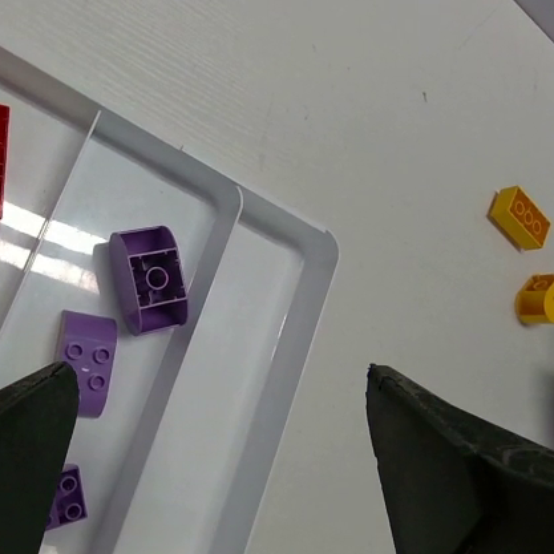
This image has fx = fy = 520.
Query: To slide the white tray @ (176, 457) to the horizontal centre of the photo, which way should it move, left or right?
Result: right
Query: Were the white tray @ (176, 457) exchanged with an item placed at the very middle of the picture, in which direction, left or right, would the item be carried?
Result: left
Query: Fill the blank with left or right so the sentence is incorrect for the camera view: 'The gripper is not to the ___ of the purple lego @ (144, 255).'
Result: right
Query: From the camera's view, which side of the gripper, right or left, is the same side the purple brick @ (69, 505) is on?
Result: left
Query: Turn the image upside down: which of the purple lego @ (144, 255) or the purple brick @ (69, 505) would now appear higher?
Result: the purple brick
